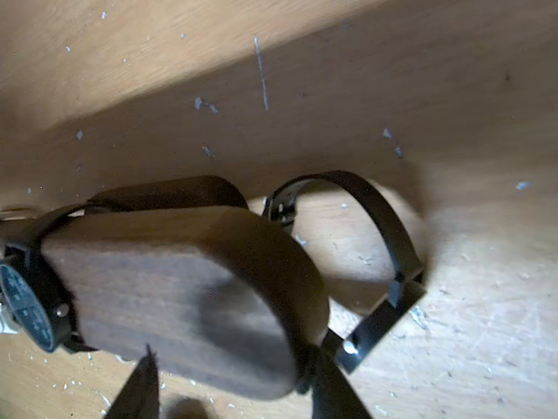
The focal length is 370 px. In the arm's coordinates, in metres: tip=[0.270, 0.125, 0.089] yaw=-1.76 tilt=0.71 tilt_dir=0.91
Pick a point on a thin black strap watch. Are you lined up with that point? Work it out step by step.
Thin black strap watch: pixel (393, 248)
Where the gripper would land if lowered straight down: (230, 371)
Offset right in the picture ≈ 0.025 m
Offset up in the picture ≈ 0.019 m
Picture right, in the arm's axes = (cos(yaw), sin(yaw)) = (cos(-1.76), sin(-1.76)) = (-0.188, -0.982)
Picture up, in the arm's axes = (-sin(yaw), cos(yaw)) = (0.982, -0.188)
Move = offset right × picture right + offset up × picture up = 0.025 × (-0.188, -0.982) + 0.019 × (0.982, -0.188) = (0.014, -0.028) m
Goal = tip + move = (0.270, 0.125) + (0.014, -0.028) = (0.284, 0.097) m
Length of the move = √(0.014² + (-0.028)²) = 0.031 m
Lined up (within 0.02 m)? 0.031 ≥ 0.02, so no
